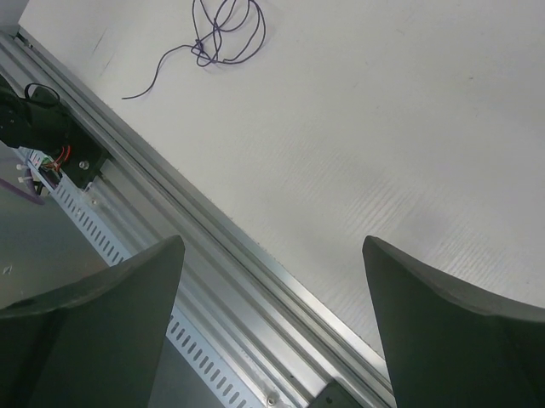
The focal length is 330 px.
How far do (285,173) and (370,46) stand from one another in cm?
16.5

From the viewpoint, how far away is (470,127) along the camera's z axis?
1.038 feet

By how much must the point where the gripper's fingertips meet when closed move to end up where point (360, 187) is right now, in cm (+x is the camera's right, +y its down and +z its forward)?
(9.1, -3.4, 19.6)

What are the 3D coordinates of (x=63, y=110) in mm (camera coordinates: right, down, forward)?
(-321, -140, 498)

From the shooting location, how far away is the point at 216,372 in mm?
378

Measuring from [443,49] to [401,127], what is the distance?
8.7cm

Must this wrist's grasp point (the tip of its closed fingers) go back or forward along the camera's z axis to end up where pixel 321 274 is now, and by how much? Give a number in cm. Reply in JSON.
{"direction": "forward", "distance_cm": 20.2}

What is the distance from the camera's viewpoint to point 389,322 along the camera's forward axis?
0.116 metres

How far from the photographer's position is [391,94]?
0.344 m

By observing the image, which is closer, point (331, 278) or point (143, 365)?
point (143, 365)

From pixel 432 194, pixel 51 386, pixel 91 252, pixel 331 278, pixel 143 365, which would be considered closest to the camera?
pixel 51 386

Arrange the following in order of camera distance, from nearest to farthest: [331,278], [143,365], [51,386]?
1. [51,386]
2. [143,365]
3. [331,278]

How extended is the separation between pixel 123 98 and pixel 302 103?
0.266 metres

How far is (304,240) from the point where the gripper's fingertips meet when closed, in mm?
215

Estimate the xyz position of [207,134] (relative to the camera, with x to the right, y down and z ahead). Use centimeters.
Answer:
(-8.5, -8.6, 41.6)

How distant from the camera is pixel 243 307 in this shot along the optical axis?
37.6cm

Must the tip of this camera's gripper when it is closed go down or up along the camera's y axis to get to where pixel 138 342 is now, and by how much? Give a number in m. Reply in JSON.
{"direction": "down", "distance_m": 0.026}

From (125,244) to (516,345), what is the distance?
45.9 centimetres

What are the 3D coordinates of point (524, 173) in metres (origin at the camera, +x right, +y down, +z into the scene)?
(0.227, -0.026, 0.298)

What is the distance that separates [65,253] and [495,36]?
23.51 inches

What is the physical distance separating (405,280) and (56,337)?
0.092 m

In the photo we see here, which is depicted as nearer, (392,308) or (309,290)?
(392,308)

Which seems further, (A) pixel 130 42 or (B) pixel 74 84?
(B) pixel 74 84

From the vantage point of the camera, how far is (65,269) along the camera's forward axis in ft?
1.580

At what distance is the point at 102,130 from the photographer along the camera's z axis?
1.587 ft

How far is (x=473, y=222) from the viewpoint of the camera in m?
0.308

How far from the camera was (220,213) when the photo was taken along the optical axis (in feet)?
1.309
